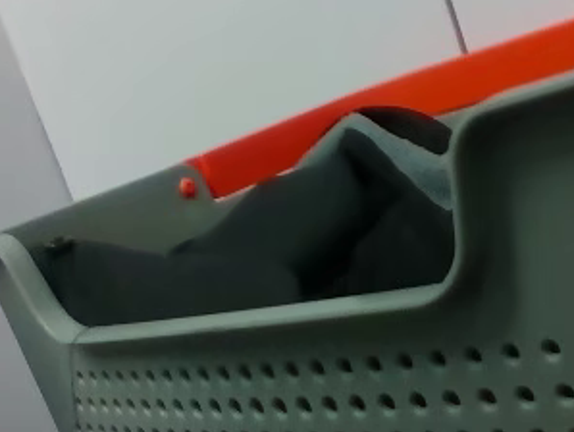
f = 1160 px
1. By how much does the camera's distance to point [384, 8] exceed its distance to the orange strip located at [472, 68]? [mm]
Point [384, 8] sits 85 millimetres further back.
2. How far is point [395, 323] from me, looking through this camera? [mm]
Depth: 272 millimetres.
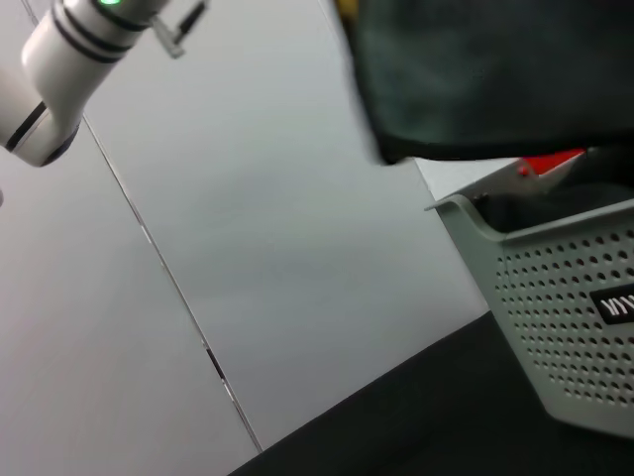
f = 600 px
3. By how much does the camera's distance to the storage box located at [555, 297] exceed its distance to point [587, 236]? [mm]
The storage box located at [555, 297] sits 52 millimetres further back.
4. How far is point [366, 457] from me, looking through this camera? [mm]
Depth: 587 millimetres.
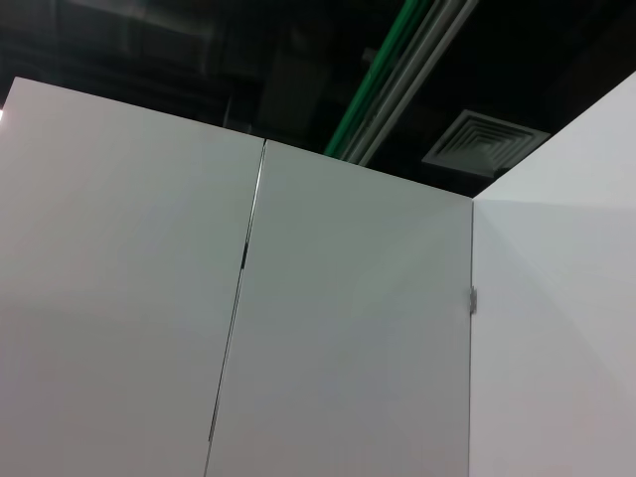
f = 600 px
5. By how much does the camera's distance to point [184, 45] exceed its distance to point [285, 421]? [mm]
Point [184, 45] sits 2251 millimetres further back.
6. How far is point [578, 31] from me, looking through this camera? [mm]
Depth: 2654 millimetres.
